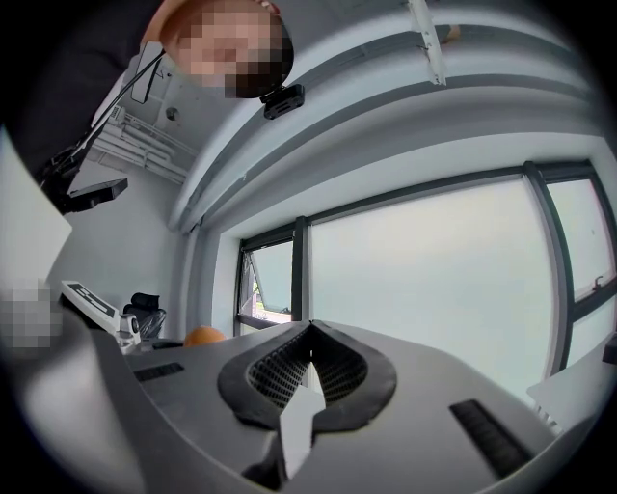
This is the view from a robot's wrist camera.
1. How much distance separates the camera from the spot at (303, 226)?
1094 millimeters
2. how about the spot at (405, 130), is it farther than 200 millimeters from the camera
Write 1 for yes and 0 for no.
1
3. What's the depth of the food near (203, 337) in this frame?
125 millimeters
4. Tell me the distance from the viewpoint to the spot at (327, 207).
988 millimeters
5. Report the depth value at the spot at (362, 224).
924 millimeters
